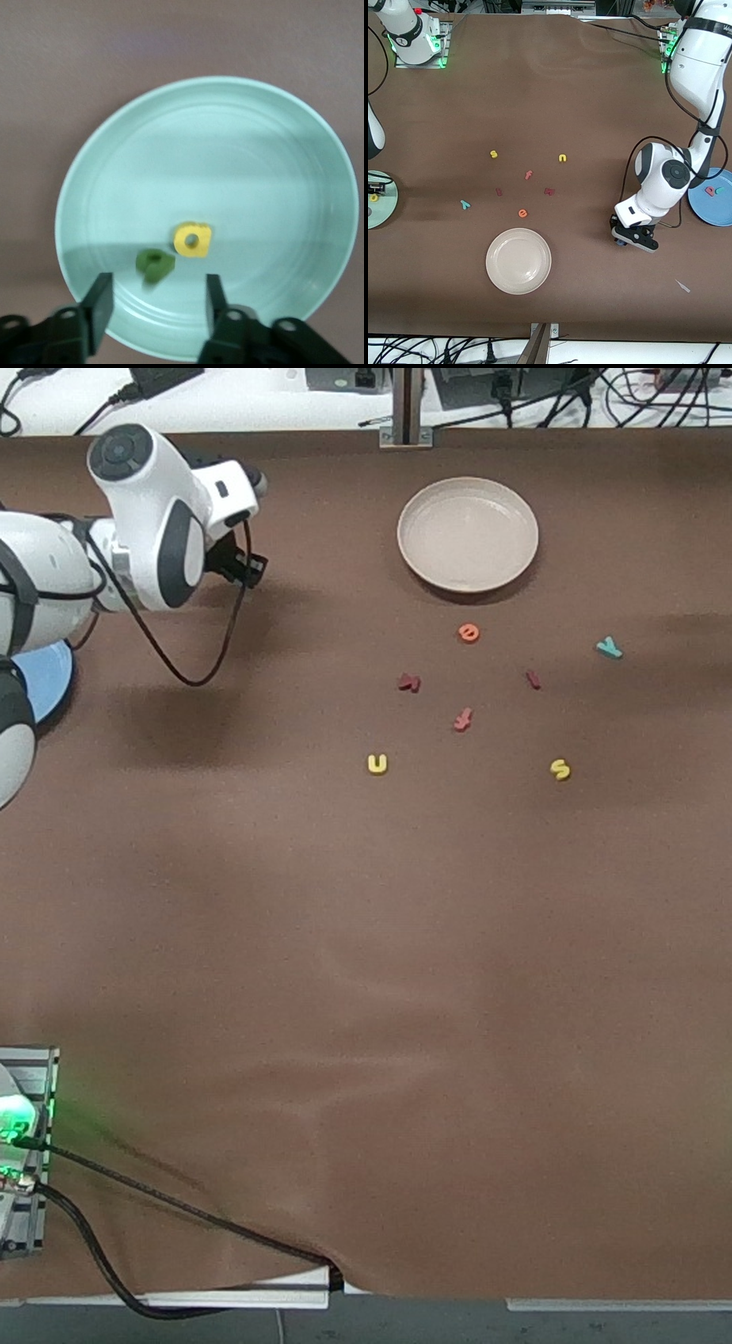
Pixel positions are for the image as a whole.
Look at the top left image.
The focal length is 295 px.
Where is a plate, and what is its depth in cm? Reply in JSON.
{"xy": [254, 151], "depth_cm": 19.9}
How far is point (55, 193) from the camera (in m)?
0.20
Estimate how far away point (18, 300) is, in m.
0.21
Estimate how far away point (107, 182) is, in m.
0.19
